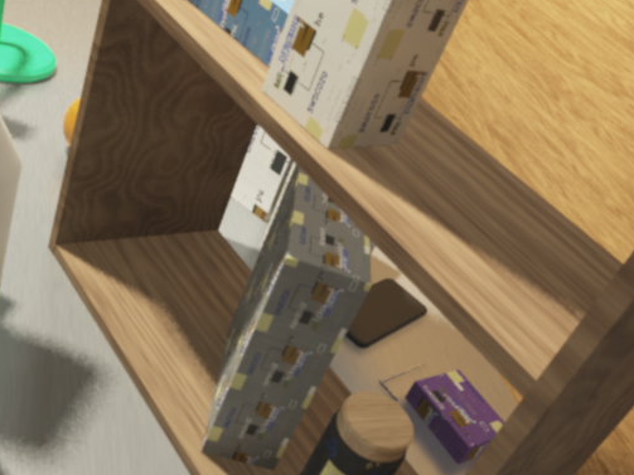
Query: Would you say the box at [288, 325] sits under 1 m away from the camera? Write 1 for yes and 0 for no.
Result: 1
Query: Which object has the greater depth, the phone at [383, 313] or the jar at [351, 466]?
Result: The phone
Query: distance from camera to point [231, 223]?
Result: 0.880 m
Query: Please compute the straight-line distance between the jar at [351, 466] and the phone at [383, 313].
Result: 0.345 m
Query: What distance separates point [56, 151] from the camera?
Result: 0.867 m
